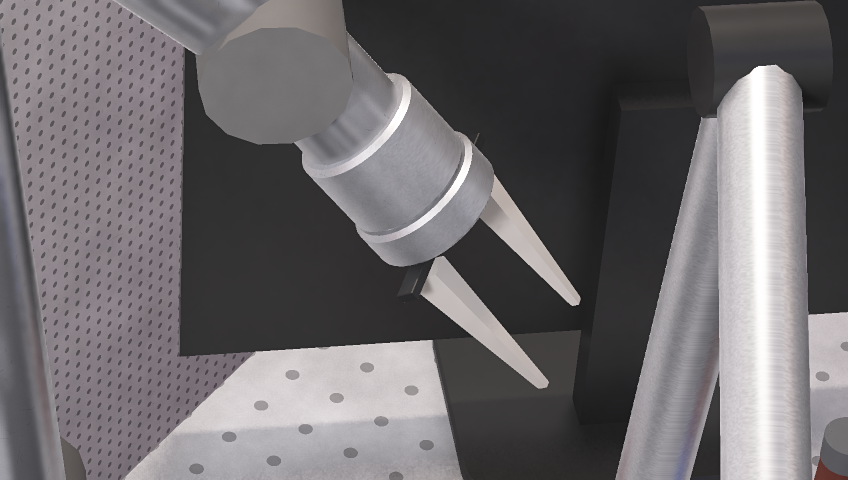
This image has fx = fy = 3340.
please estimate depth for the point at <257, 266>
In this image, the depth of the point at <257, 266> is roughly 208 centimetres.
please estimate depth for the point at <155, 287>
In this image, the depth of the point at <155, 287> is roughly 264 centimetres.
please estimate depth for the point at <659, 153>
In this image, the depth of the point at <659, 153> is roughly 203 centimetres.
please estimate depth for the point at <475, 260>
In this image, the depth of the point at <475, 260> is roughly 210 centimetres.
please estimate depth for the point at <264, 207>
In this image, the depth of the point at <264, 207> is roughly 204 centimetres.
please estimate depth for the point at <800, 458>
In this image, the depth of the point at <800, 458> is roughly 152 centimetres.
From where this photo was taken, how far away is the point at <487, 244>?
The camera depth at the point at <487, 244> is 209 centimetres.
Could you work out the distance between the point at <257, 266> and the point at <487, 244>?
Straight-line distance, the point at <257, 266> to the point at <487, 244>: 14 centimetres.
